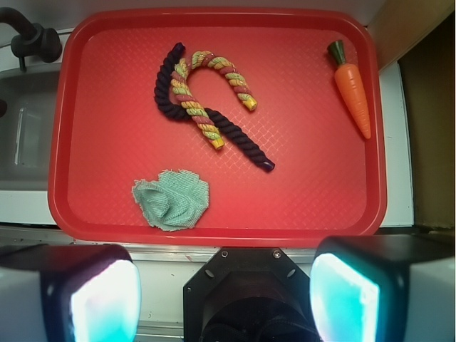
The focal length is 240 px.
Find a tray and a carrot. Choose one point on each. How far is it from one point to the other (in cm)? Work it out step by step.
Tray: at (320, 193), depth ≈ 27.7 cm
Carrot: at (353, 88), depth ≈ 26.9 cm
Difference in the image plane ≈ 13.0 cm
Depth difference = 27.7 - 26.9 = 0.8 cm
Distance = √(difference in the image plane² + depth difference²) = √(13.0² + 0.8²) = 13.0 cm
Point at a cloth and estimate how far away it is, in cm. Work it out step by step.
Pixel: (171, 199)
Edges: (135, 200), (209, 200)
Size in pixels = 209 - 135 = 74 px
True size ≈ 8.5 cm
Distance from the camera = focal length × true size / size in pixels = 240 × 8.5 / 74 = 27.6 cm
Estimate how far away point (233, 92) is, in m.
0.29
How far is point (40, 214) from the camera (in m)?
0.29
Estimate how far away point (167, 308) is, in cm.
27.7
